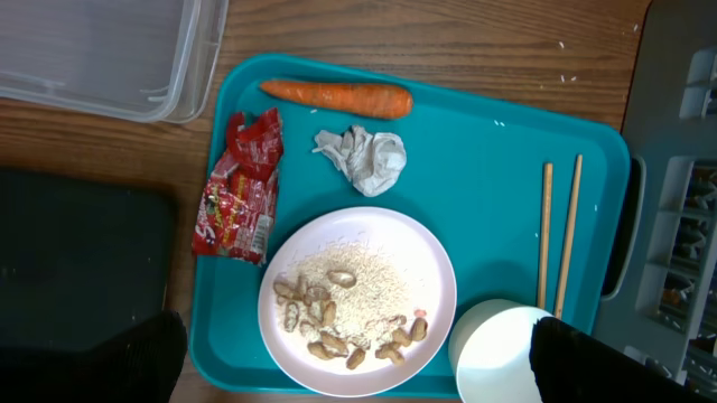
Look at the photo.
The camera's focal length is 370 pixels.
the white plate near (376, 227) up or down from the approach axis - down
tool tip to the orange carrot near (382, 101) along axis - 24.1 cm
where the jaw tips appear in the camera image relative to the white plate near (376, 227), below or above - below
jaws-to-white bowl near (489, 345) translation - right by 13.8 cm; down by 23.4 cm; forward by 20.9 cm
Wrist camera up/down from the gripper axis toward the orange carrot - up
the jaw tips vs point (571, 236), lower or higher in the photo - lower
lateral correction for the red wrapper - left
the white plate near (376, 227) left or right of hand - right
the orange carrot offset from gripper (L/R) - right by 2.0 cm
